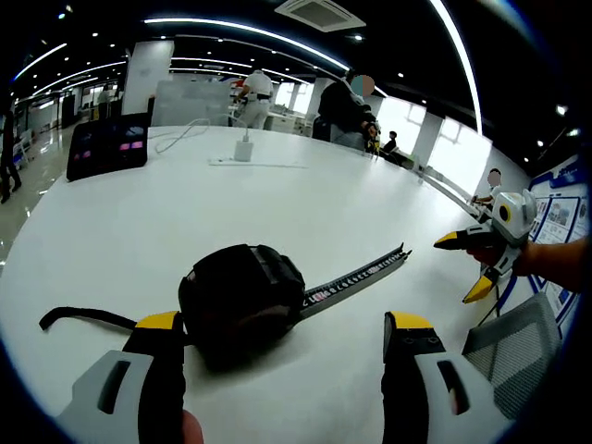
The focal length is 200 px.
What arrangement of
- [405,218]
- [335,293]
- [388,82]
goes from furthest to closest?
1. [388,82]
2. [405,218]
3. [335,293]

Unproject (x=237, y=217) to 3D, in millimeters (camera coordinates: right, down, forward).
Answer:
(-79, -11, 283)

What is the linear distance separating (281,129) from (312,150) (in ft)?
8.212

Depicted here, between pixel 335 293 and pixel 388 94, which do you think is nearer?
pixel 335 293

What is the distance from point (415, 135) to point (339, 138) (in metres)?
4.472

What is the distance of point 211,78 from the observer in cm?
457.4

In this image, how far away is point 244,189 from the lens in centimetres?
36.4

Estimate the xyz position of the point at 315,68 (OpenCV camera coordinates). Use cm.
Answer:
(72.9, -451.2, 427.7)

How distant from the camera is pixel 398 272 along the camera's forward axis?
0.270 metres

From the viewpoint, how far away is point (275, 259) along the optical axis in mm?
118

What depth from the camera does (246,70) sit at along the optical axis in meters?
4.646

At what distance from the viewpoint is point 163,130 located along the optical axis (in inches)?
25.66

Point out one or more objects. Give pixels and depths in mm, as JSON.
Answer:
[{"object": "case", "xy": [242, 294], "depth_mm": 93}]

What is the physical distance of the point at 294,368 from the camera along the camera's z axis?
129 mm

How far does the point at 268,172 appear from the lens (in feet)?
1.546

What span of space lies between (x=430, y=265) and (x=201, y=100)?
4.042 ft

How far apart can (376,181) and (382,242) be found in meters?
0.474

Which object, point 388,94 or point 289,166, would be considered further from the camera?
point 388,94
